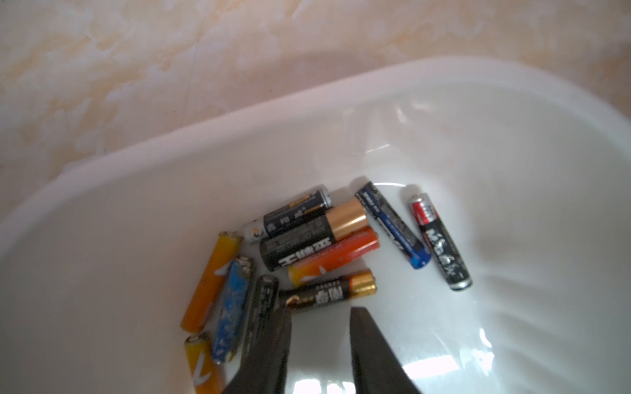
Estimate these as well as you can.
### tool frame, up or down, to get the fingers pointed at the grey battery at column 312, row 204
up

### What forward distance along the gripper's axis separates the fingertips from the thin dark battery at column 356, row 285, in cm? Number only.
0.7

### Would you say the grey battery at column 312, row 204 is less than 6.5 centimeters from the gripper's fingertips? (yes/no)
Yes

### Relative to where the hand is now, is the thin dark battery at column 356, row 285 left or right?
right

